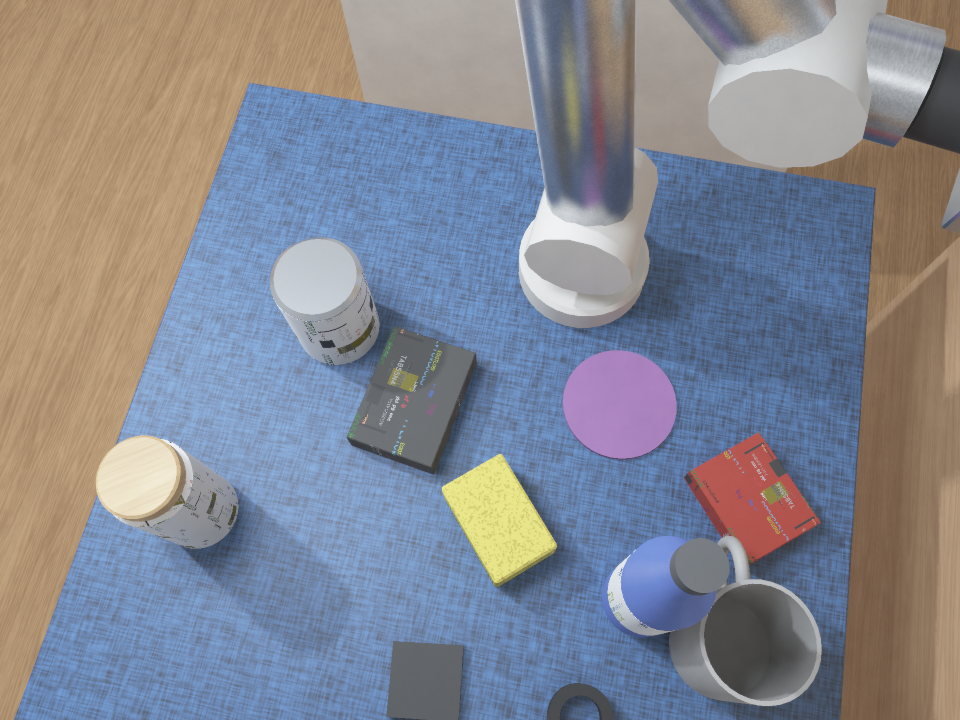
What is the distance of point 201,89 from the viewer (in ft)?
5.755

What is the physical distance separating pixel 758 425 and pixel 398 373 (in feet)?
1.032

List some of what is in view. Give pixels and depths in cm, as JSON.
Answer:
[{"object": "box", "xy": [751, 498], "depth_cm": 69.0}, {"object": "can", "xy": [325, 300], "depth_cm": 66.8}]

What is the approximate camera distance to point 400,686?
2.180ft

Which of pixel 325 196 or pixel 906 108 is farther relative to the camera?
pixel 325 196

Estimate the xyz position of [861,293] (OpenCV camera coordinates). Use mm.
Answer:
(349, -61, 778)

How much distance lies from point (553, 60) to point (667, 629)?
0.363 metres

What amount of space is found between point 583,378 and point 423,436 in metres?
0.152

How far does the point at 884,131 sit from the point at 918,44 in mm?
48

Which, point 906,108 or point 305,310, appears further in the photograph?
point 305,310

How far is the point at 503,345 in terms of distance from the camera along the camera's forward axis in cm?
76.9

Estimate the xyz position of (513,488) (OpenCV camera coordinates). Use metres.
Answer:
(0.027, 0.103, 0.683)

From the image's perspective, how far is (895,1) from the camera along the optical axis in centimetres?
179.1

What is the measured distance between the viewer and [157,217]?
65.08 inches

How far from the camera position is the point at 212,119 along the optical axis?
172.8 cm

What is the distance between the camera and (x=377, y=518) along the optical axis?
2.356 ft

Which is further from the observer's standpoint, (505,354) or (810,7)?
(505,354)

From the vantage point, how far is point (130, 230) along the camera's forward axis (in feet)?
5.395
